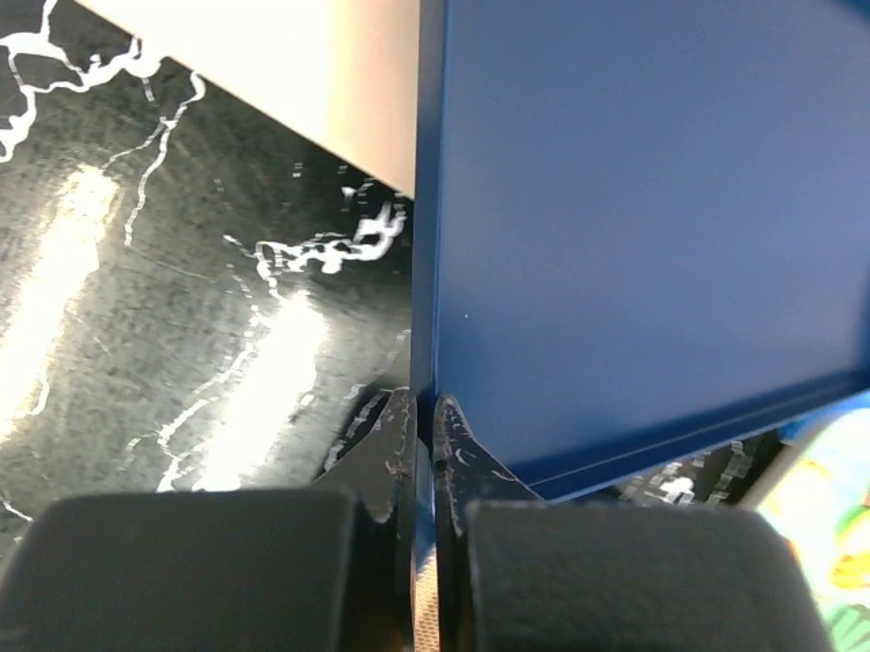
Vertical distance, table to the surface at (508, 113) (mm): 83
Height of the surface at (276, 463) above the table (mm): 0
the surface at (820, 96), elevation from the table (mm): 49
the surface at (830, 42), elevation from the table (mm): 46
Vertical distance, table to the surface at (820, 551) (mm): 17
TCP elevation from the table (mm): 104
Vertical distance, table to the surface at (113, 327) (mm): 0
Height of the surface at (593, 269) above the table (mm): 85
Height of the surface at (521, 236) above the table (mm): 88
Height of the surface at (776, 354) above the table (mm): 69
